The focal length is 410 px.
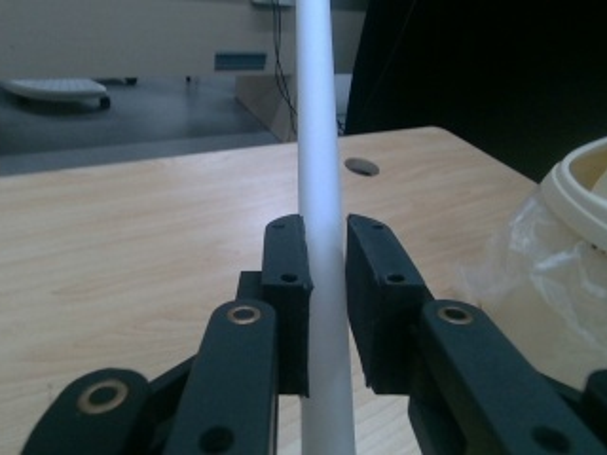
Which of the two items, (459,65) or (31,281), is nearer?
(31,281)

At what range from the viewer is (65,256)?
33.3 cm

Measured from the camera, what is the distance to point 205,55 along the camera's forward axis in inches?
56.21

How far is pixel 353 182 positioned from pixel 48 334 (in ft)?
1.213

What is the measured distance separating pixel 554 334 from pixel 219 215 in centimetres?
30.3

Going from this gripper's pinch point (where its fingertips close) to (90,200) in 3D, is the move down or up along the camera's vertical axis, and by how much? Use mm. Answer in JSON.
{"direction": "up", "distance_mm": 34}

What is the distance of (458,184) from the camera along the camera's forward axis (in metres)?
0.569

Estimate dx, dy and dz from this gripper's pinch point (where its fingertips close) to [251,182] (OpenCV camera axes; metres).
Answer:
(-0.065, -0.058, 0.363)

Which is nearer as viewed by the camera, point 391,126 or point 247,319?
point 247,319

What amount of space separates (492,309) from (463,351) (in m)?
0.318

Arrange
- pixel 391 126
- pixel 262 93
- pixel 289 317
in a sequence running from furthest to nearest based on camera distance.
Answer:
pixel 262 93 > pixel 391 126 > pixel 289 317

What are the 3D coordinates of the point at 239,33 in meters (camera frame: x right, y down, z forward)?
(-0.226, -0.687, 1.433)

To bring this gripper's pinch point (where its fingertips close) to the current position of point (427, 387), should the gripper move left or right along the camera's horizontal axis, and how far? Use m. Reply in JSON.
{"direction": "right", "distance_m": 0.018}

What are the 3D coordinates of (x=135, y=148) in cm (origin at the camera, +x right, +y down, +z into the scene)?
(-66.1, -31.0, 157.4)

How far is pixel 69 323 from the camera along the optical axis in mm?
285

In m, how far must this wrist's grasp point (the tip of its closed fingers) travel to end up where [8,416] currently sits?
0.237

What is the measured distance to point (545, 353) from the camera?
1.045 ft

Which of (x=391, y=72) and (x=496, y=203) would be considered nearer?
(x=496, y=203)

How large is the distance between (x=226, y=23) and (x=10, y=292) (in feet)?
4.368

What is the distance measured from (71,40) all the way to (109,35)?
0.112 m

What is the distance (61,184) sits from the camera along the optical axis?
0.408 metres

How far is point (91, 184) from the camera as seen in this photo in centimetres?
41.7

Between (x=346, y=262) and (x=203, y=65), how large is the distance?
1.516m

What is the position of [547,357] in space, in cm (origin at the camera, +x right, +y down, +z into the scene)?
(18.4, 9.8, 32.0)

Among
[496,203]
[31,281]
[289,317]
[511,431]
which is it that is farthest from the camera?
[496,203]

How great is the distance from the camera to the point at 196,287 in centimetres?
33.7

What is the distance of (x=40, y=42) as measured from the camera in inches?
45.73
